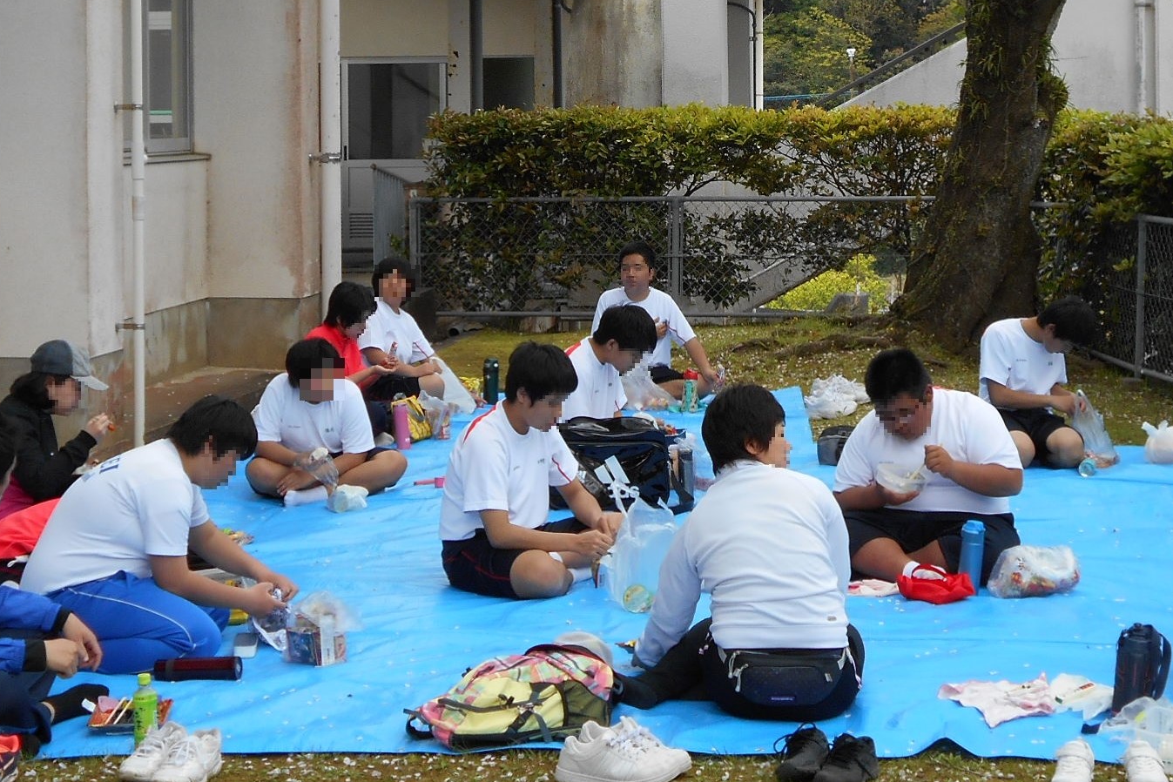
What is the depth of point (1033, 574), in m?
6.71
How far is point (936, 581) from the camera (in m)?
6.68
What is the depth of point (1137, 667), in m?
5.29
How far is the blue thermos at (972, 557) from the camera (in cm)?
675.4
